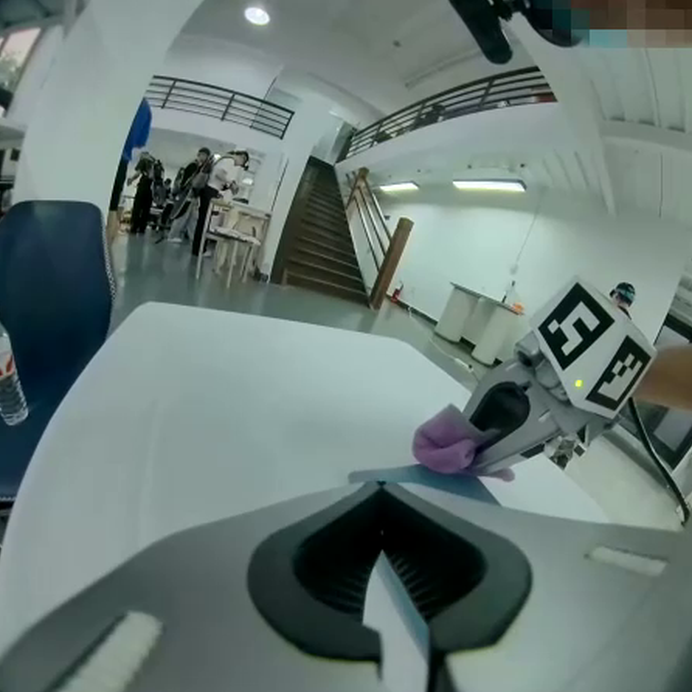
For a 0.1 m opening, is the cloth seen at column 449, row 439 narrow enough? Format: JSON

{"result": true}

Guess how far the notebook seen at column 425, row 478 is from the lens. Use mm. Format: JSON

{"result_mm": 218}

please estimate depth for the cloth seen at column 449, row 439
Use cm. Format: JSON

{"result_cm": 21.5}

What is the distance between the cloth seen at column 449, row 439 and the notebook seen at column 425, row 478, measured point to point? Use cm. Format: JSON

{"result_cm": 4.6}

